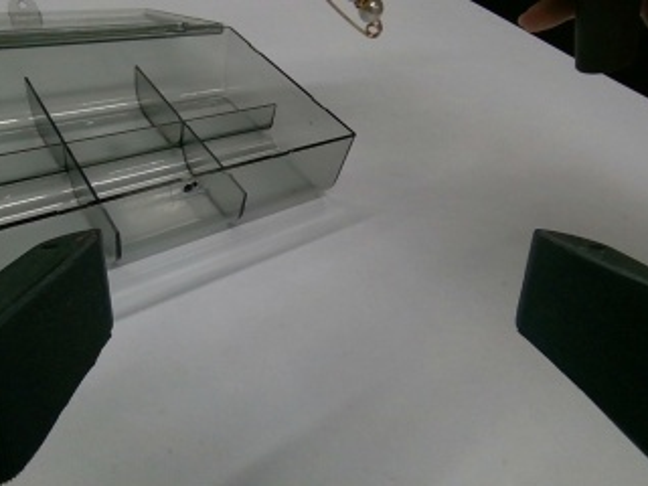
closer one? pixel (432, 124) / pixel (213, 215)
Pixel (213, 215)
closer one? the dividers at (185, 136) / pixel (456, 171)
The dividers at (185, 136)
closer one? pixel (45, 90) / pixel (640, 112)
Pixel (45, 90)
